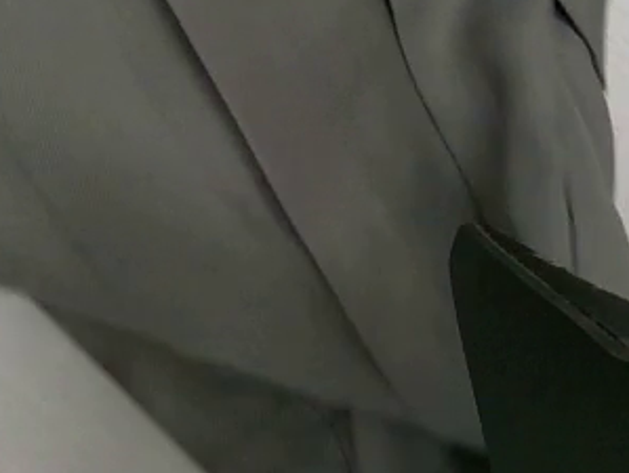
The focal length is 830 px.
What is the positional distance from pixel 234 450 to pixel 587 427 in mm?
173

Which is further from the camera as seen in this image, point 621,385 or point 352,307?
point 352,307

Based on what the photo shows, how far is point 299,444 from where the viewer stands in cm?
25.6

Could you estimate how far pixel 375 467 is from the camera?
249 millimetres

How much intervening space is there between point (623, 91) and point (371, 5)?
0.081 metres

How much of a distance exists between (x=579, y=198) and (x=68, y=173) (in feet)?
0.466

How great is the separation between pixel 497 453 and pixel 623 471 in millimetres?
41

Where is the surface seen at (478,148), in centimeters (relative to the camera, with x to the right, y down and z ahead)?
(4.5, -2.5, 23.1)

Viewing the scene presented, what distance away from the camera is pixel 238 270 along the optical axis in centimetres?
23.7

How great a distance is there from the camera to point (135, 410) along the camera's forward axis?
0.848 feet

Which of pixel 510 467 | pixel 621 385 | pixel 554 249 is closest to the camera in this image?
pixel 621 385

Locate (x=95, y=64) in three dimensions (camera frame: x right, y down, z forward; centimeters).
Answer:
(-6.3, -4.9, 22.9)

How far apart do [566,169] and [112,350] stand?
5.61 inches

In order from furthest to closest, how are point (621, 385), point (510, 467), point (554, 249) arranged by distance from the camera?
point (554, 249)
point (510, 467)
point (621, 385)

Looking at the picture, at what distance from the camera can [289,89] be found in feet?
0.758

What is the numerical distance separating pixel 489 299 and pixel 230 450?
145mm

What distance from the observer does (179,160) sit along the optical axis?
232 mm

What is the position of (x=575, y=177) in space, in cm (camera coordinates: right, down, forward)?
(7.0, -1.6, 22.9)

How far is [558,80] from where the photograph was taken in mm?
227

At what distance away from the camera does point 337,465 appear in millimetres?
255

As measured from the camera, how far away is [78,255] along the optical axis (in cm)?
23.8

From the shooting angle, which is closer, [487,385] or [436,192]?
[487,385]

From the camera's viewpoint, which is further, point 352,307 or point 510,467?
point 352,307
